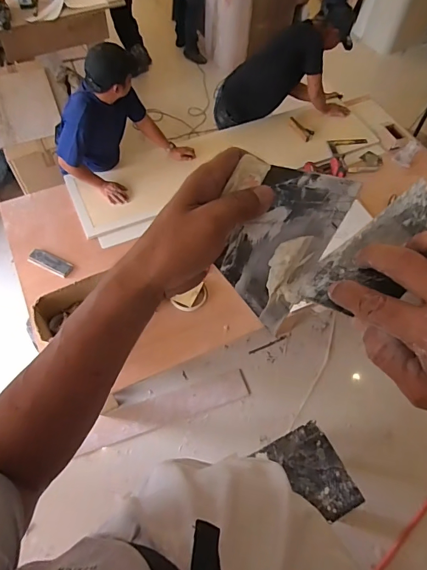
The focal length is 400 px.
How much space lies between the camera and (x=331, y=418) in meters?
2.288

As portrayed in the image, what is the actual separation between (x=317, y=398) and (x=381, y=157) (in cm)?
146.1

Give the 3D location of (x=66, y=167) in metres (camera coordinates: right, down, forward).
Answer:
(-0.724, -0.580, 1.993)

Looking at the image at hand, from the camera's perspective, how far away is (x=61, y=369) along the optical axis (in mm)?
323

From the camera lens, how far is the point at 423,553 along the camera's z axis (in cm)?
199.3

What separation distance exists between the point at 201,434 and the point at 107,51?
1.958 m

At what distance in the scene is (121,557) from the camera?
0.258m

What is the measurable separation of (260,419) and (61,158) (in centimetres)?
176.0

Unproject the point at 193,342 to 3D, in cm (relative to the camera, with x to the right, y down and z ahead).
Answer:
(-9.0, 25.9, 181.2)

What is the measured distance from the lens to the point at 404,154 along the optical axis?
7.725ft

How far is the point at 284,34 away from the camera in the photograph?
214.6 cm

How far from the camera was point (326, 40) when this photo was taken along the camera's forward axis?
221.5 cm

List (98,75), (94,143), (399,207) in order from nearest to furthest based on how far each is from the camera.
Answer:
(399,207), (98,75), (94,143)

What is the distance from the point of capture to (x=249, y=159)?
0.327m

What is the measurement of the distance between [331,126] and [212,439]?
6.712 ft

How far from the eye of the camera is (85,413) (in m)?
0.363

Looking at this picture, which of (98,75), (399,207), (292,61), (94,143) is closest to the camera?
(399,207)

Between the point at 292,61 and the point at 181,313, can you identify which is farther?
the point at 292,61

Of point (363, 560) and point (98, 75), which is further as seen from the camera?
point (363, 560)

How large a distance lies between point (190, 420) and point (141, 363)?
0.714m

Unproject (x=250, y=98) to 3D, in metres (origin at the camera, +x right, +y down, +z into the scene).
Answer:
(0.218, -1.100, 2.381)

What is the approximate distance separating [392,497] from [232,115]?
2308 mm

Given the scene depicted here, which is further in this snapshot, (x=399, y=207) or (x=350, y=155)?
(x=350, y=155)
